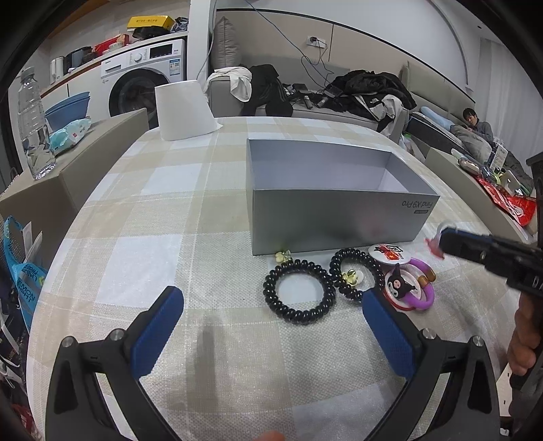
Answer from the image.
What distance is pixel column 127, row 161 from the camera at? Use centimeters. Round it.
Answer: 29 cm
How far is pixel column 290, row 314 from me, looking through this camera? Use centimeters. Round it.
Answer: 13 cm
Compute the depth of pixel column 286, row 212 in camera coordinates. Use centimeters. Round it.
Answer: 14 cm
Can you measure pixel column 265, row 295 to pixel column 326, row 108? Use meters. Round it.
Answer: 1.34 m
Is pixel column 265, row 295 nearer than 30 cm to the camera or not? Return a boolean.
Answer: true
